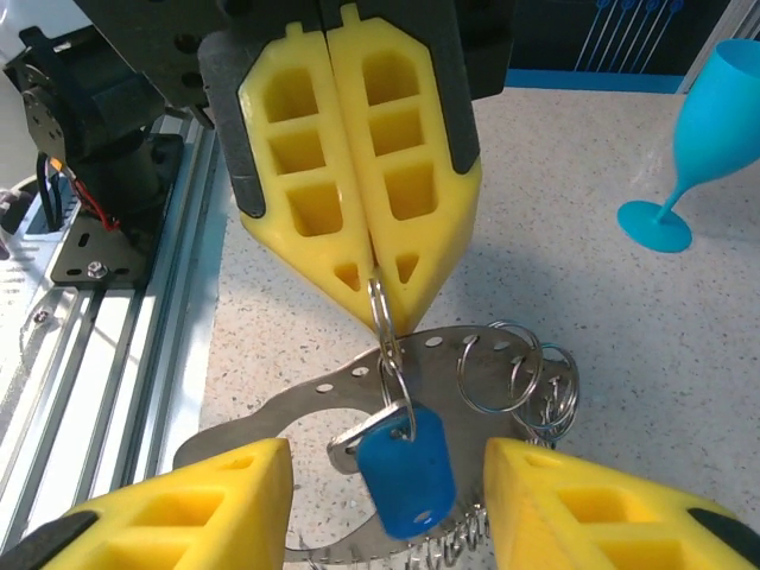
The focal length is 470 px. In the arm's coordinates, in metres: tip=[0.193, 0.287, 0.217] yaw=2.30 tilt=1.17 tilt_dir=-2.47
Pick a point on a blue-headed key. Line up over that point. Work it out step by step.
Blue-headed key: pixel (407, 473)
Where the gripper would land: (385, 471)
Error right in the image ~ 0.004 m
Error up in the image ~ 0.000 m
Image right, in the arm's axes = (cos(yaw), sin(yaw)) = (cos(2.30), sin(2.30)) = (-0.666, 0.746)
Image up, in the arm's axes = (-sin(yaw), cos(yaw)) = (-0.746, -0.666)
Move = error right * image right + error up * image up = 0.004 * (-0.666, 0.746) + 0.000 * (-0.746, -0.666) = (-0.003, 0.003) m
Target = tip + move = (0.193, 0.287) + (-0.003, 0.003) = (0.190, 0.290) m
Distance to move = sqrt((-0.003)**2 + 0.003**2) = 0.004 m
Already lined up (within 0.02 m)? 0.004 < 0.02, so yes
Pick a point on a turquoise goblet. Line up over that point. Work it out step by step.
Turquoise goblet: pixel (710, 113)
Where the gripper would land: (385, 471)
Error right in the image ~ 0.262 m
Error up in the image ~ 0.299 m
Image right, in the arm's axes = (cos(yaw), sin(yaw)) = (cos(2.30), sin(2.30)) = (-0.666, 0.746)
Image up, in the arm's axes = (-sin(yaw), cos(yaw)) = (-0.746, -0.666)
Move = error right * image right + error up * image up = 0.262 * (-0.666, 0.746) + 0.299 * (-0.746, -0.666) = (-0.398, -0.004) m
Target = tip + move = (0.193, 0.287) + (-0.398, -0.004) = (-0.205, 0.283) m
Distance to move = sqrt((-0.398)**2 + (-0.004)**2) = 0.398 m
Already lined up (within 0.02 m)? 0.398 >= 0.02, so no
